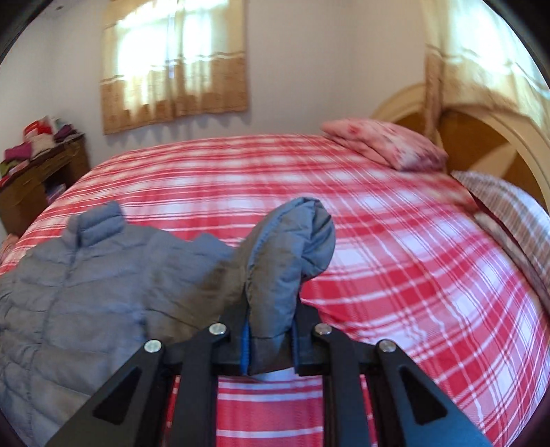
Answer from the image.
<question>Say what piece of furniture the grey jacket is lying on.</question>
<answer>The bed</answer>
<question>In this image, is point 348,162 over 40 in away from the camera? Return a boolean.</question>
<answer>False</answer>
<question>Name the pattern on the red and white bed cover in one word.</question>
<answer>Plaid</answer>
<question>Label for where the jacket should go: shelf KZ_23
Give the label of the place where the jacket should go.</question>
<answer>Shelf KZ_23</answer>
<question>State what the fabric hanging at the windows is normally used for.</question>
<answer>Blocking light and giving privacy</answer>
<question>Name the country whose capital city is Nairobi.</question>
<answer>Nairobi is the capital of Kenya.</answer>
